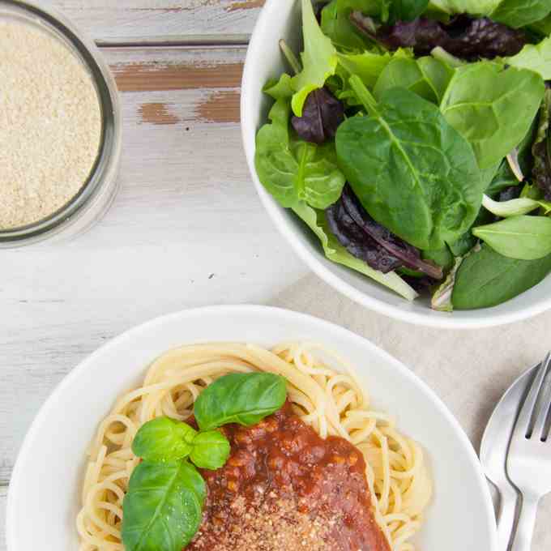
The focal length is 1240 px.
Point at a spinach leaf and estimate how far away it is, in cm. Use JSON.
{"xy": [411, 168], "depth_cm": 50.0}
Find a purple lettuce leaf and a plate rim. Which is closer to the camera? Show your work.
Purple lettuce leaf: pixel (447, 36), depth ≈ 50.5 cm
Plate rim: pixel (228, 313), depth ≈ 58.1 cm
Compare the depths: 50.5 < 58.1
Closer to the camera: purple lettuce leaf
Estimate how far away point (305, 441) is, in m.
0.58
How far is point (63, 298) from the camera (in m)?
0.64
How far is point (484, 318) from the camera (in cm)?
53.0
